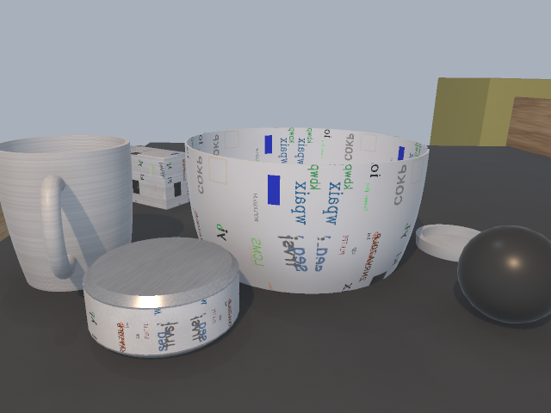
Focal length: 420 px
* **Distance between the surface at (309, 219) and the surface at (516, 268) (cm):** 11.4 cm
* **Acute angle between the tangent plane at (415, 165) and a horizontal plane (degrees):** 90°
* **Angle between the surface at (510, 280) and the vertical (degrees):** 14°
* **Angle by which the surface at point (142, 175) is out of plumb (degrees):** 0°
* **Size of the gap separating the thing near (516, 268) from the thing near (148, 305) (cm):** 13.1 cm
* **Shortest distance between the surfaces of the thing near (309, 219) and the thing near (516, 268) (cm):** 3.8 cm
